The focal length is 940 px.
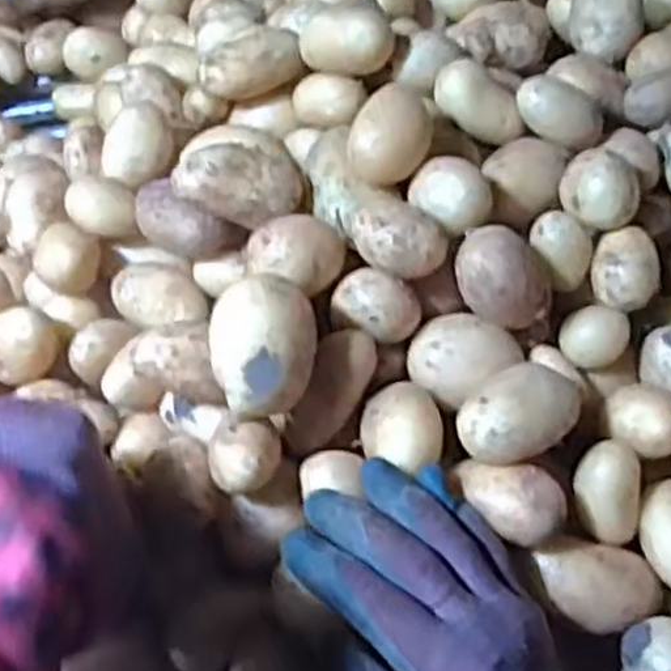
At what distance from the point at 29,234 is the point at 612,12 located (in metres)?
0.353

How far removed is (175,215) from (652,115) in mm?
261

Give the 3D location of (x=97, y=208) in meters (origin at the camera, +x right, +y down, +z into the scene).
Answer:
(-0.132, -0.071, 0.523)

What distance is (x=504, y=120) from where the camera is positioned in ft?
1.648

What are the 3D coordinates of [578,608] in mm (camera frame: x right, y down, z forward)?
(112, 125, 436)

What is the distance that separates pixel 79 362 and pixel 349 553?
0.190m

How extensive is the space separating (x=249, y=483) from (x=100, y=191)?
0.200 m

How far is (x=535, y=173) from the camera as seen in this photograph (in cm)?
48.6

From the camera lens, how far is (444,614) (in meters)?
0.386

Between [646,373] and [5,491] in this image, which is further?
[646,373]

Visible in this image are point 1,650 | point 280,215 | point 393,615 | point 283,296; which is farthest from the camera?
point 280,215

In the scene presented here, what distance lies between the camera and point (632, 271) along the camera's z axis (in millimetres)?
460

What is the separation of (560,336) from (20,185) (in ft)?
1.048

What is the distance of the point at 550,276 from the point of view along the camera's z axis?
47.2 cm

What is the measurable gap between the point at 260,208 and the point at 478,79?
138 millimetres

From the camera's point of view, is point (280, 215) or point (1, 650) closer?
point (1, 650)

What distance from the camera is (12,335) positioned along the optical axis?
0.497 meters

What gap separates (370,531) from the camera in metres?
0.403

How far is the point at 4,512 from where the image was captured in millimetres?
289

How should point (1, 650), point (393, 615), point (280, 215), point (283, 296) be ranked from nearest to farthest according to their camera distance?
point (1, 650), point (393, 615), point (283, 296), point (280, 215)

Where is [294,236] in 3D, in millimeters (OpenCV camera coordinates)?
(-20, -49, 462)

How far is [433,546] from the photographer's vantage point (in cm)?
40.7
